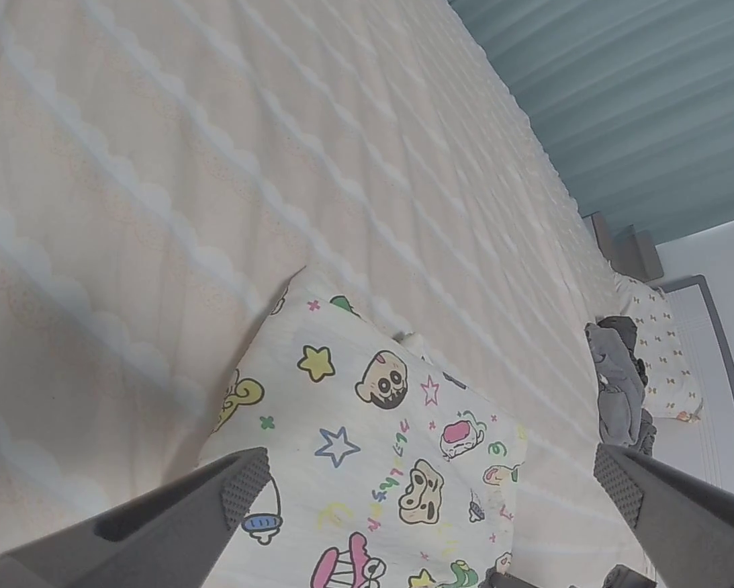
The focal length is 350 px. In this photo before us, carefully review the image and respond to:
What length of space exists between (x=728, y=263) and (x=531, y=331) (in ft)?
5.534

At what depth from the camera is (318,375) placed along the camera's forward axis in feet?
0.675

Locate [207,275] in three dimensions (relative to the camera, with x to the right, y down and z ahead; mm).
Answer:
(-103, -11, 218)

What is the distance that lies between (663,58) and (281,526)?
1702mm

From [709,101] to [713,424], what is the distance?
1.380 metres

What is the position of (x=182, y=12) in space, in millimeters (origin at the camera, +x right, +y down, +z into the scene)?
(-174, -242, 240)

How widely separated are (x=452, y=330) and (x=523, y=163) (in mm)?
668

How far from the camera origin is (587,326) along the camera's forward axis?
2.645ft

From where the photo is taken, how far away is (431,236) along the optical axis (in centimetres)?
40.8

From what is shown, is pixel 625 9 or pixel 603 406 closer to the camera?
pixel 603 406

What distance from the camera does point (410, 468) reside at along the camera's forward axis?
0.745 ft

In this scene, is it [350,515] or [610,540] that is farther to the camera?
[610,540]

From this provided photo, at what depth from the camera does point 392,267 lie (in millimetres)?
345

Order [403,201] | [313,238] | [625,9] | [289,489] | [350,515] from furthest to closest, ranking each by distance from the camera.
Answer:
[625,9] > [403,201] > [313,238] > [350,515] > [289,489]

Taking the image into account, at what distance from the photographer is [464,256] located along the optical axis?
17.76 inches

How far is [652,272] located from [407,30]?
1.761 metres

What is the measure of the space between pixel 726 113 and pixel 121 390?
1.974m

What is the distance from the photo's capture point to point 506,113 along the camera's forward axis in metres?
0.873

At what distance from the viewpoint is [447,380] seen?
28.4 centimetres

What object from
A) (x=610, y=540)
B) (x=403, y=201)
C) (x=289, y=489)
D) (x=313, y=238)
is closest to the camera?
(x=289, y=489)

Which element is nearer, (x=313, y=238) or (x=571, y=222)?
(x=313, y=238)

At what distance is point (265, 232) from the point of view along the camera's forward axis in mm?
257

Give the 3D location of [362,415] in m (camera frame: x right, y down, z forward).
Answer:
(-0.004, 0.075, 0.211)
